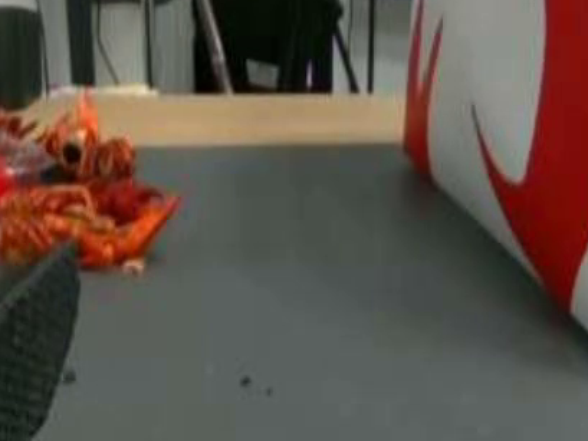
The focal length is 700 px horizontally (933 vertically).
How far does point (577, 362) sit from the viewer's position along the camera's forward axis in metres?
0.25

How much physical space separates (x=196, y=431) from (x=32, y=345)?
11.9 centimetres

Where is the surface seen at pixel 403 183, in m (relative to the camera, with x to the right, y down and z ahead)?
(0.072, -0.018, 0.459)

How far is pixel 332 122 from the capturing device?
25.30 inches

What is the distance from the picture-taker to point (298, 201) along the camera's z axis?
16.73 inches

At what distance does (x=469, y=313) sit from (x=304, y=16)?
1974 millimetres

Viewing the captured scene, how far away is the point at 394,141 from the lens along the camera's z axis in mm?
563

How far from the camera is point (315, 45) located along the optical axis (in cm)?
226.3

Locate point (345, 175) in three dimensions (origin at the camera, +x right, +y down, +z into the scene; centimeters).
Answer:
(3.5, -2.3, 47.7)

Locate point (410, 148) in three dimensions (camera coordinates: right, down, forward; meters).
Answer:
(0.079, -0.037, 0.475)

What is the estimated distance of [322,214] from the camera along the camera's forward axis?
40.2 centimetres

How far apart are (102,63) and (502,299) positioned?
1597 mm

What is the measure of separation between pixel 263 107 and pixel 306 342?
1.581ft

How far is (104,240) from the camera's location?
13.27 inches

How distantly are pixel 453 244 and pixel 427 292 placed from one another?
0.06 meters

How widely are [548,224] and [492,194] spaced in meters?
0.06

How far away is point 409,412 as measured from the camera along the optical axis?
0.22m

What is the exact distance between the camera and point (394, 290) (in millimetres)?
307
